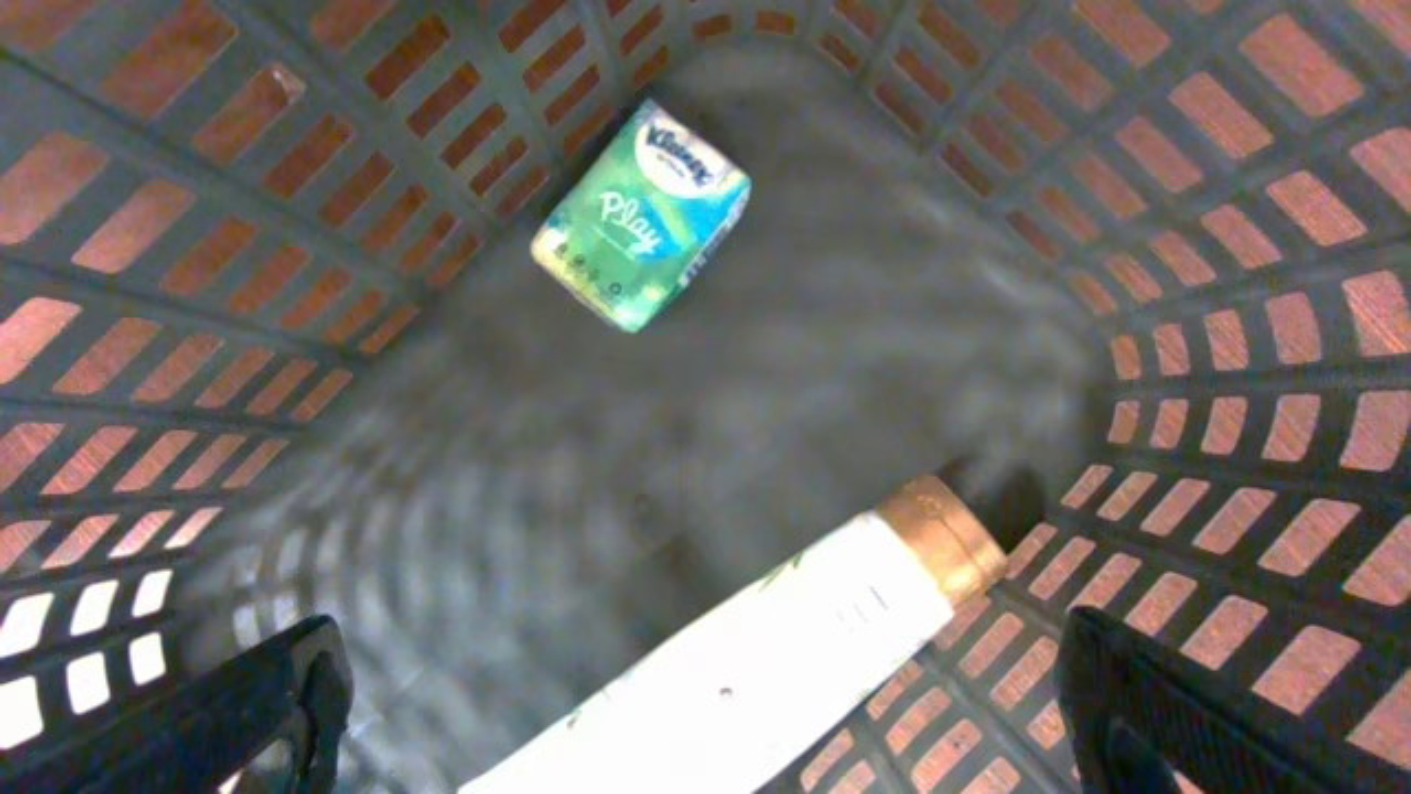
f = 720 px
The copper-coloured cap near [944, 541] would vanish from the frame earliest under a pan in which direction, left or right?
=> left
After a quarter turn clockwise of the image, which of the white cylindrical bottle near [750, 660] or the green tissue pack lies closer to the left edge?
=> the white cylindrical bottle
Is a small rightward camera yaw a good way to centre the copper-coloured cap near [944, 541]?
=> yes
